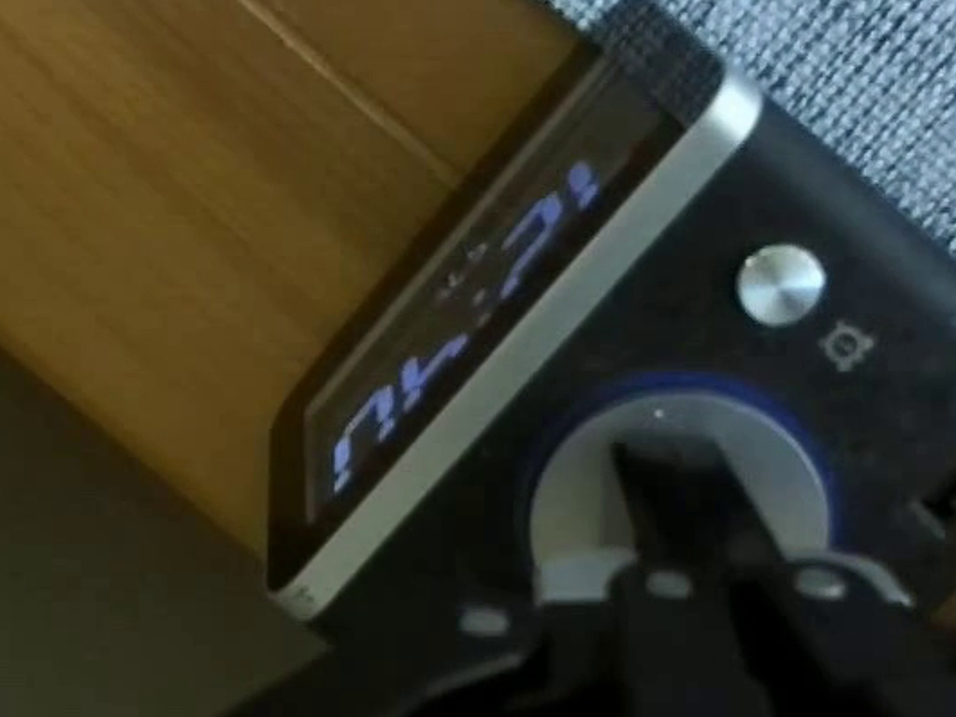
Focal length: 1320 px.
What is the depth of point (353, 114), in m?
0.230
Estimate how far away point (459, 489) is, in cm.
17.8
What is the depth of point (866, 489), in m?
0.171
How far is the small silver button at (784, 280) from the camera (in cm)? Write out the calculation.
True span ≈ 1.1 cm
Opposite edges: (742, 306), (818, 261)
Span in the image = √((818 − 742)² + (306 − 261)²) = 88 px
Distance from the camera = focal length × true span ÷ span in the image = 1320 × 1.1 ÷ 88 = 16.5 cm
